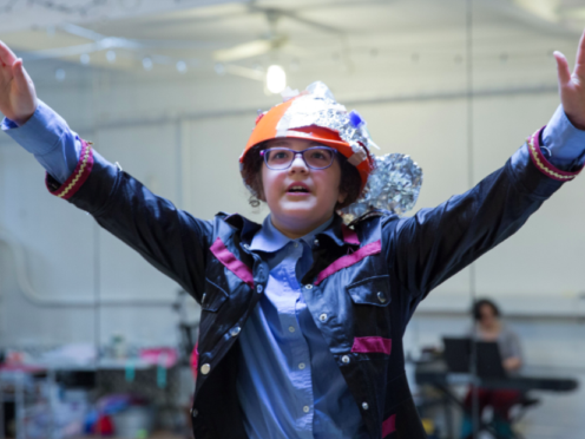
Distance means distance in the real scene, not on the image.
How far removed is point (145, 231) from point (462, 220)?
593 millimetres

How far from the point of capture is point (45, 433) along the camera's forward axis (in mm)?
4220

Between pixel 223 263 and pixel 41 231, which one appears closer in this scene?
pixel 223 263

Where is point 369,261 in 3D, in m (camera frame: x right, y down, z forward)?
(0.14, 0.08, 1.31)

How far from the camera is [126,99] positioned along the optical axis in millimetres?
3999

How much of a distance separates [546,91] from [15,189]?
10.3ft

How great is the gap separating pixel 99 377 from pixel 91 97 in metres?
1.62

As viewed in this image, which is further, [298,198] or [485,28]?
[485,28]

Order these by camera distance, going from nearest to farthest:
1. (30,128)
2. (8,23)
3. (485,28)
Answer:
(30,128)
(485,28)
(8,23)

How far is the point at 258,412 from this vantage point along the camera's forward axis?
4.33 feet

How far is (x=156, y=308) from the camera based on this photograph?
3954mm

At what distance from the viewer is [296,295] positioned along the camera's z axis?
4.34ft

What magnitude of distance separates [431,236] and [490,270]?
2.55 metres

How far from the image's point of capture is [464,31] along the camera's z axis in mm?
3410

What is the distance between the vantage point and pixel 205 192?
3.69m

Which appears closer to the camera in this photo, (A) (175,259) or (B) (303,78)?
(A) (175,259)

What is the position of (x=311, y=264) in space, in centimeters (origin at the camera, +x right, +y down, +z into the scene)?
(4, 9, 136)

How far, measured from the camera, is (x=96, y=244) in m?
4.13

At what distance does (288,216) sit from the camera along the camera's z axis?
1358mm

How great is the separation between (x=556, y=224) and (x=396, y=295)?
253 cm

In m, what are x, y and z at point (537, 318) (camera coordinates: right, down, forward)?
(1.30, 0.52, 3.70)

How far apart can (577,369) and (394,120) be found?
5.38ft

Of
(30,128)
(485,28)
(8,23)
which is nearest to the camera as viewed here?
(30,128)
